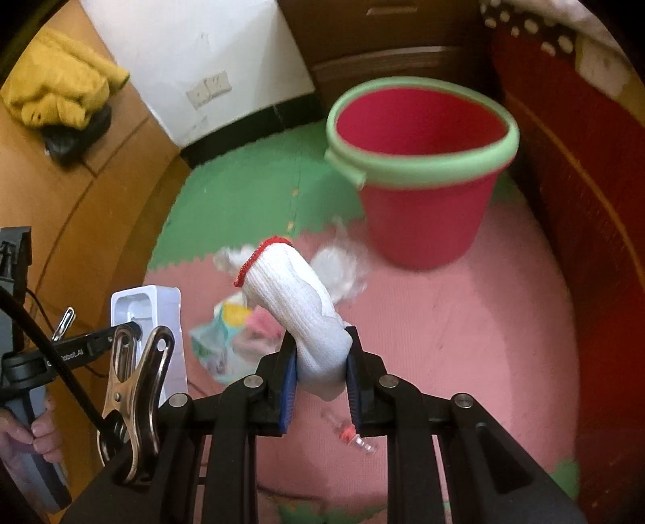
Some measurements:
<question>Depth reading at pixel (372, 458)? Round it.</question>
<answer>About 12 inches</answer>
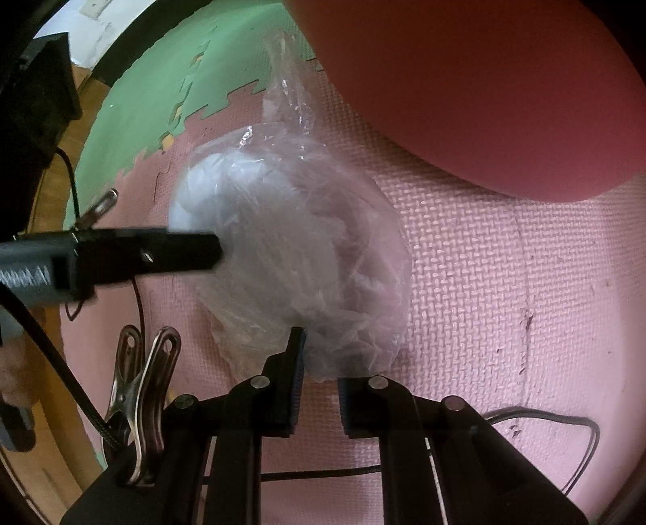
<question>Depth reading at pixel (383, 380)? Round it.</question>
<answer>About 3 inches</answer>
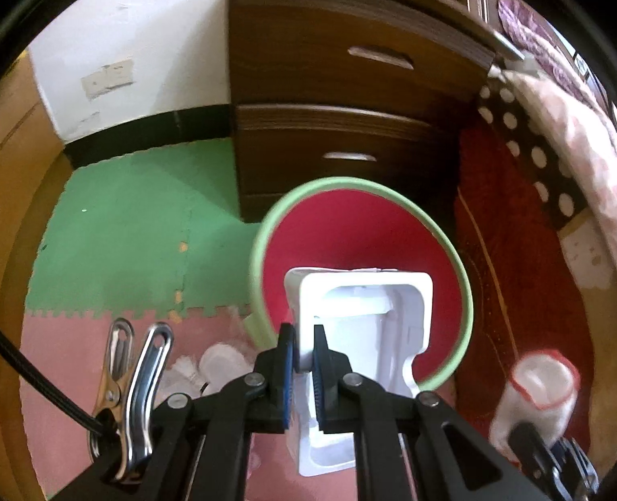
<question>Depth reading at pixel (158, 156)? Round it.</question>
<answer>About 25 inches</answer>
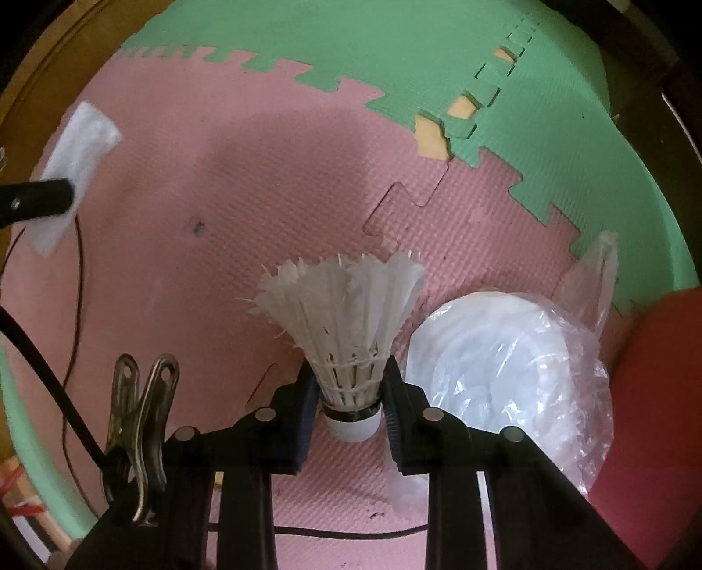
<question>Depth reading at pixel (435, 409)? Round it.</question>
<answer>About 3 inches</answer>
